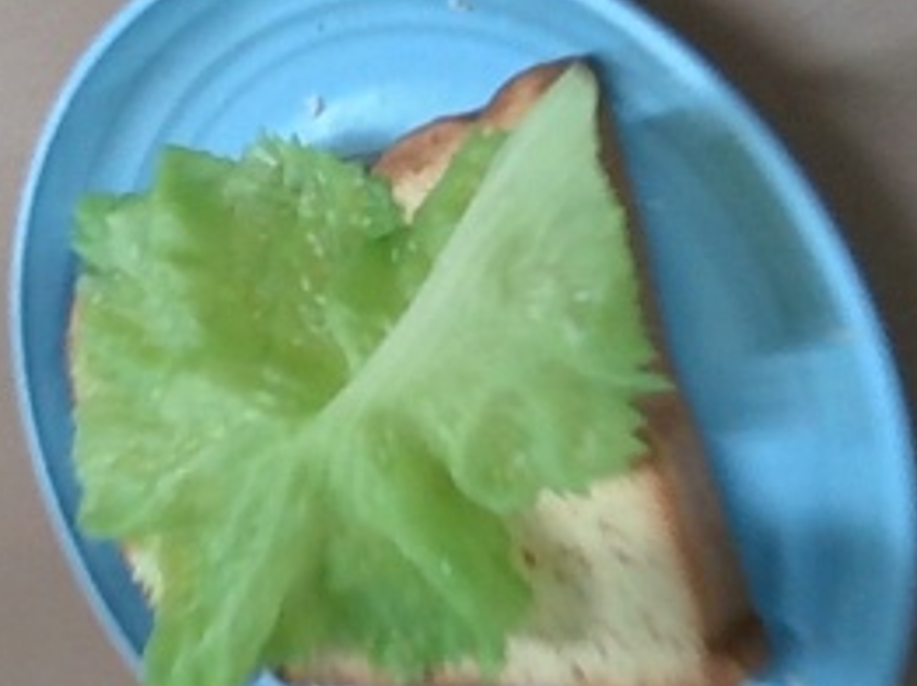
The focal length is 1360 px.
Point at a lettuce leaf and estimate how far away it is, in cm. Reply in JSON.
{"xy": [330, 383], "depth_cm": 23.1}
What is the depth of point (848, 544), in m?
0.217
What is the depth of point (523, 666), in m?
0.256
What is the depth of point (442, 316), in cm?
19.5
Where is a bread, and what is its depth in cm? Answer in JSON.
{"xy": [642, 614], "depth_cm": 23.7}
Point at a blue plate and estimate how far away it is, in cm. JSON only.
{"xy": [330, 33], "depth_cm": 24.0}
